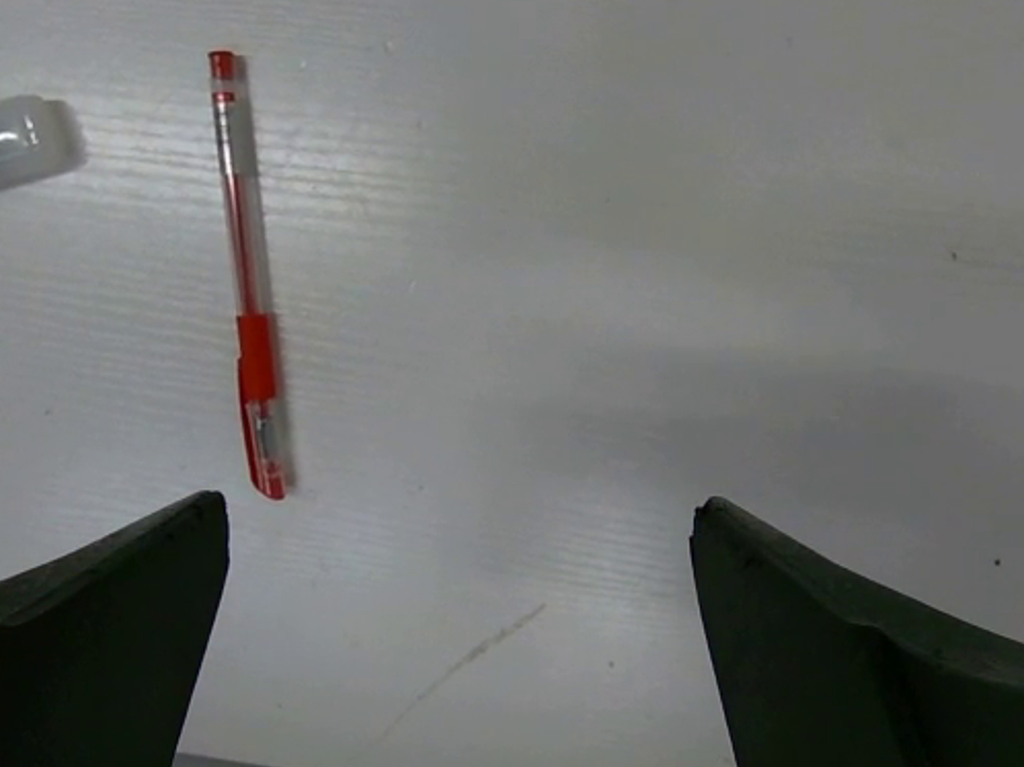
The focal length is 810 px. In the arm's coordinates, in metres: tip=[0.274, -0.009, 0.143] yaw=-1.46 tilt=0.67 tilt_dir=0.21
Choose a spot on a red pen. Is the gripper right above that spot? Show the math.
Red pen: pixel (257, 366)
Where the gripper would land: (504, 388)
Gap right in the image ≈ -0.085 m
Gap up in the image ≈ 0.007 m
Image right, in the arm's axes = (cos(yaw), sin(yaw)) = (cos(-1.46), sin(-1.46)) = (0.111, -0.994)
Image up, in the arm's axes = (-sin(yaw), cos(yaw)) = (0.994, 0.111)
Move = gap right × image right + gap up × image up = -0.085 × (0.111, -0.994) + 0.007 × (0.994, 0.111) = (-0.002, 0.085) m
Goal = tip + move = (0.274, -0.009) + (-0.002, 0.085) = (0.272, 0.076) m
Length of the move = √((-0.002)² + 0.085²) = 0.085 m
Lined up (within 0.02 m)? 0.085 ≥ 0.02, so no
